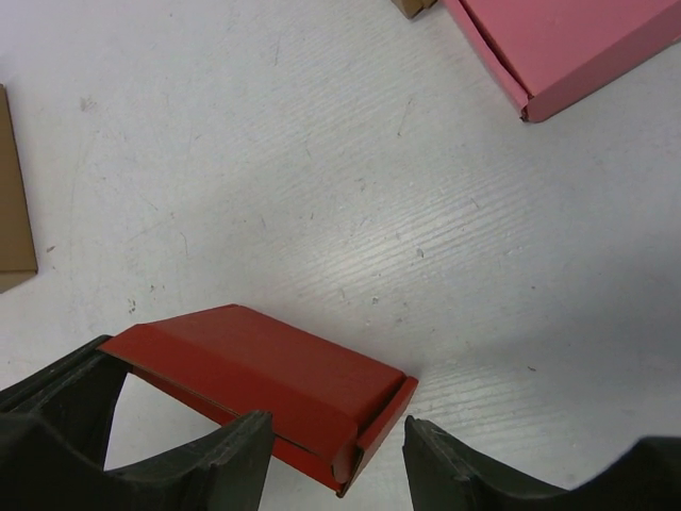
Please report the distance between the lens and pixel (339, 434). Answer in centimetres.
About 15.1 centimetres
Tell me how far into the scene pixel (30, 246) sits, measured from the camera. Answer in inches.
About 13.9 inches
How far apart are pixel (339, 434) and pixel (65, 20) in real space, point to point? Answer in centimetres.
About 38.6 centimetres
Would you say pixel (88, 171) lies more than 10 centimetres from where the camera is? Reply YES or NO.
YES
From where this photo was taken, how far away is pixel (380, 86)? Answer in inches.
About 8.9 inches
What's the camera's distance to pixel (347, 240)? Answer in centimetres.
About 23.6 centimetres
